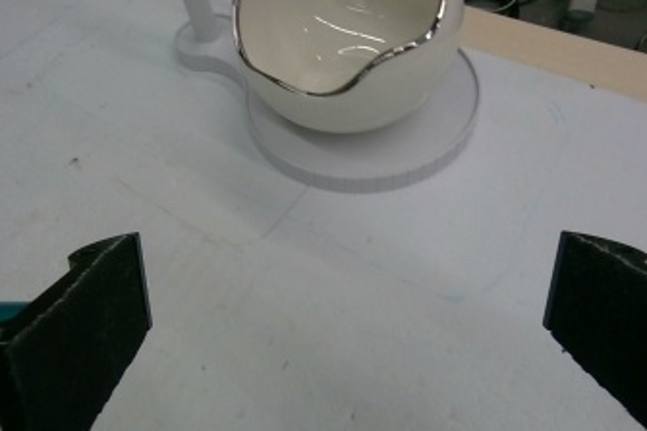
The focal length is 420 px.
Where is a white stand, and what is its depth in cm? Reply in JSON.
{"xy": [431, 136], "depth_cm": 27.4}
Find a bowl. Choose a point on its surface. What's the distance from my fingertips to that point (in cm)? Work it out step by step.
Where the fingertips would meet: at (333, 256), depth ≈ 11.2 cm
Bowl: at (340, 58), depth ≈ 30.7 cm
Forward = object depth - fingertip depth = 30.7 - 11.2 = 19.5 cm
Right of the fingertips ≈ 2.1 cm
Down from the fingertips ≈ -13.3 cm
Distance = √(forward² + right² + down²) = √(19.5² + 2.1² + (-13.3)²) = 23.7 cm
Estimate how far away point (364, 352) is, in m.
0.223
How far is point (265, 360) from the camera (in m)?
0.226
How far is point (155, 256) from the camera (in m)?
0.265
